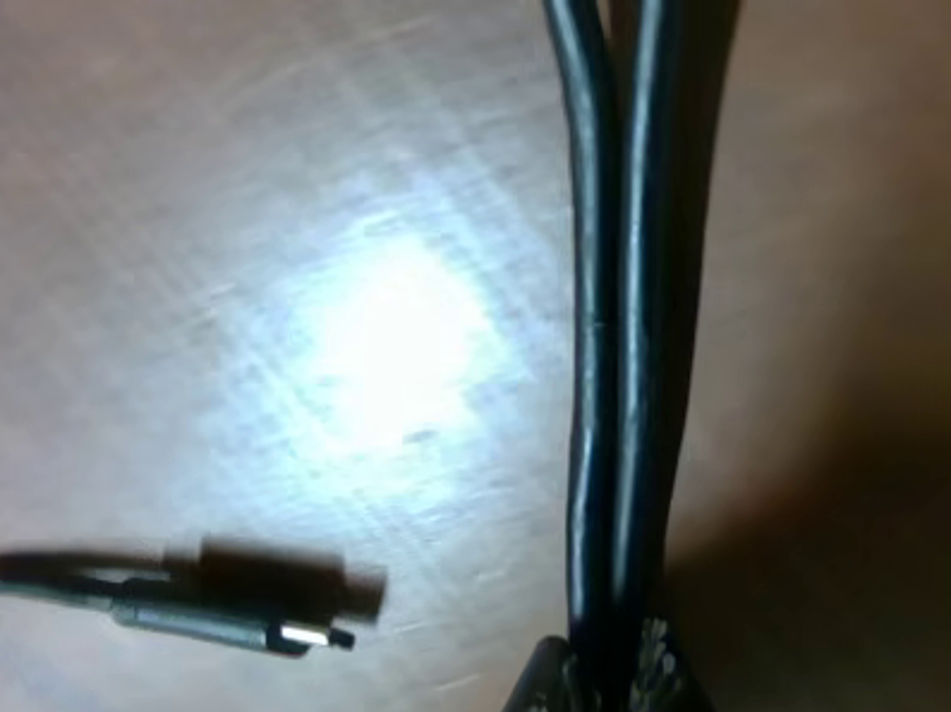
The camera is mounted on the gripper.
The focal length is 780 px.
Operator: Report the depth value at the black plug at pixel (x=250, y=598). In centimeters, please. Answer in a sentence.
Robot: The distance between the lens and the black plug at pixel (x=250, y=598) is 11 cm.
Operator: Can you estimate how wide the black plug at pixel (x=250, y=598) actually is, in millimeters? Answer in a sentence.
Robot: The estimated width of the black plug at pixel (x=250, y=598) is 14 mm.
